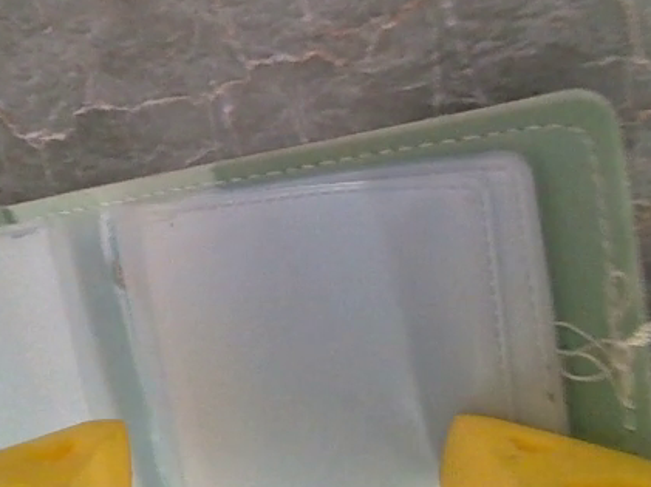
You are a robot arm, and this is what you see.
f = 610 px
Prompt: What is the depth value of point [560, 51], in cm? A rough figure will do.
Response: roughly 8 cm

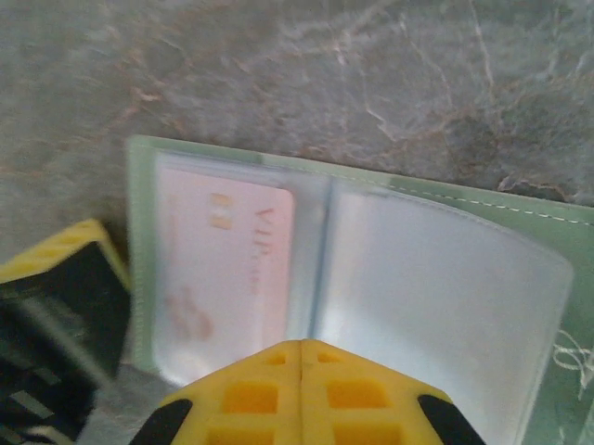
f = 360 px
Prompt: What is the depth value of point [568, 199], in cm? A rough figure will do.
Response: roughly 9 cm

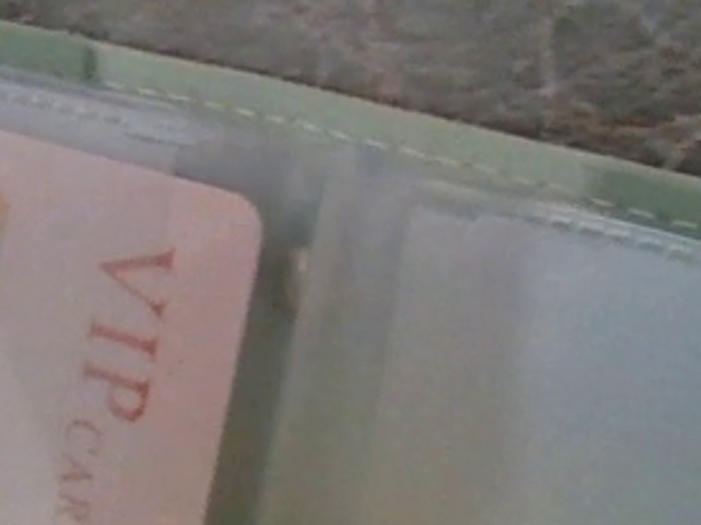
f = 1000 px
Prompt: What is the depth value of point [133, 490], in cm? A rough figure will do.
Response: roughly 9 cm

